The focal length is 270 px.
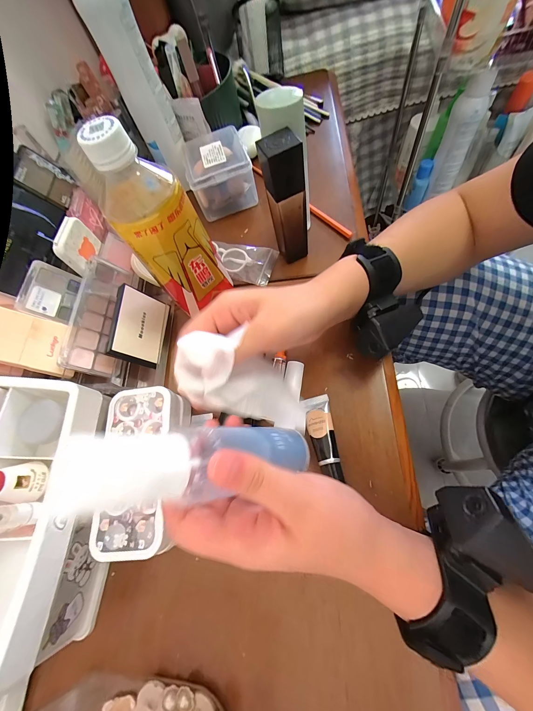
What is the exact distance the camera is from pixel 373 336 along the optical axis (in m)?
0.229

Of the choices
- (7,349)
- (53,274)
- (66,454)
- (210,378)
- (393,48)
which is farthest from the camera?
(393,48)

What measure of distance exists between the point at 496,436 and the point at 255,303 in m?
0.528

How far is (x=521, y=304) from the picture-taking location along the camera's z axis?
1.081 ft

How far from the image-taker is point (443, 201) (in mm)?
271

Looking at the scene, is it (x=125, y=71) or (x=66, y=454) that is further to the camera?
(x=125, y=71)

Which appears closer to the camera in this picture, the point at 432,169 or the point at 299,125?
the point at 299,125

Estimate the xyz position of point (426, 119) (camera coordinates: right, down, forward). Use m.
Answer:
(0.288, -0.426, 0.494)

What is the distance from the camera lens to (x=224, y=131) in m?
0.378

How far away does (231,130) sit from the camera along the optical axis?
0.376m

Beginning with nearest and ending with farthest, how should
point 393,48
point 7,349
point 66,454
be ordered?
1. point 66,454
2. point 7,349
3. point 393,48

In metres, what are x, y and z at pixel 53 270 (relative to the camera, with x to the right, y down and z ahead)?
(-0.224, -0.089, 0.288)

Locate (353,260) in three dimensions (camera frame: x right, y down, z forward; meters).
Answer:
(0.074, -0.080, 0.231)

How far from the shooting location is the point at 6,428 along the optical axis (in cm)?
21.4

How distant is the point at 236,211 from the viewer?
1.309ft

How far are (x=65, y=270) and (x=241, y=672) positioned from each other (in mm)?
398

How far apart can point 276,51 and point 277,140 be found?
49.9 centimetres

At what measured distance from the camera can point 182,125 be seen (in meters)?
0.383

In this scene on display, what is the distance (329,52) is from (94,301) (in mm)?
648

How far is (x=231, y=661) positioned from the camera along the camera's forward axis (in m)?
0.211

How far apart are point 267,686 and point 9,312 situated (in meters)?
0.368

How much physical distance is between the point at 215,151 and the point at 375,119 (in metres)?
0.492

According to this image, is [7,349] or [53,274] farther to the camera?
[53,274]
